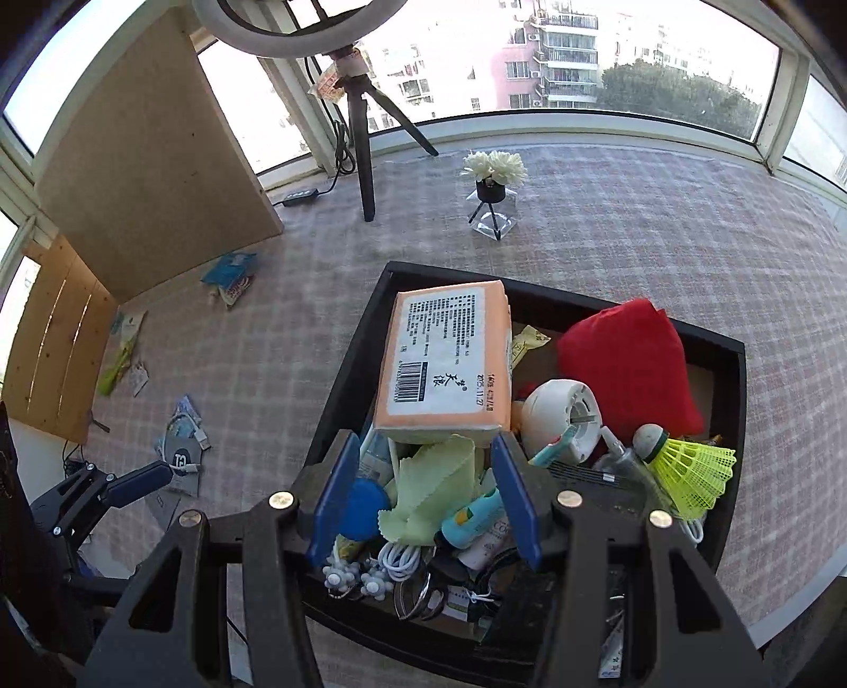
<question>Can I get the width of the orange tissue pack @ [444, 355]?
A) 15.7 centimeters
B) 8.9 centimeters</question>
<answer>B</answer>
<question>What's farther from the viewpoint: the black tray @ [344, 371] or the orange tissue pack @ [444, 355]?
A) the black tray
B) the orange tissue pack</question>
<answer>A</answer>
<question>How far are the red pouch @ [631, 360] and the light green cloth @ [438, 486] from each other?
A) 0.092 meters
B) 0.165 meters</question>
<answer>B</answer>
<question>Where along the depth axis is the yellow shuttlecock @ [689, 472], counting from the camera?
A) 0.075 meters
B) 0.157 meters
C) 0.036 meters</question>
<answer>B</answer>
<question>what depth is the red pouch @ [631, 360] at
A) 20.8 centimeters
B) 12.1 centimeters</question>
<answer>A</answer>
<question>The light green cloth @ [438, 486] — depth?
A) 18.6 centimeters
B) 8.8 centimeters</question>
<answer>A</answer>
